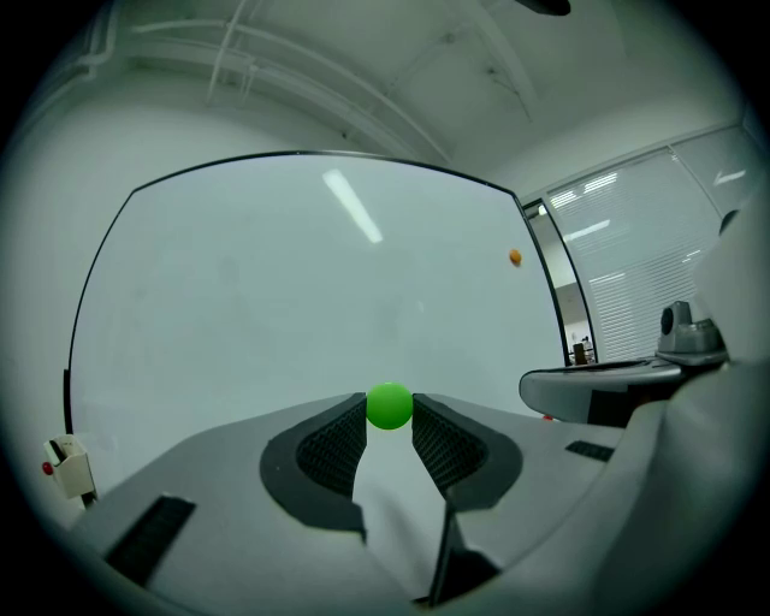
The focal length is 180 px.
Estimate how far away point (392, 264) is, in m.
0.26
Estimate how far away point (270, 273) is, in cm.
22.3
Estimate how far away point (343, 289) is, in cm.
23.4
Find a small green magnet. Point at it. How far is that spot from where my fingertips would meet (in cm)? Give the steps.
Where the fingertips would meet: pixel (400, 390), depth ≈ 11.0 cm
Small green magnet: pixel (388, 406), depth ≈ 9.0 cm
Ahead = object depth - fingertip depth = 9.0 - 11.0 = -2.0 cm
Right of the fingertips ≈ -0.8 cm
Down from the fingertips ≈ 0.0 cm
Straight-line distance = sqrt(ahead^2 + right^2 + down^2) = sqrt((-2.0)^2 + (-0.8)^2 + 0.0^2) = 2.2 cm
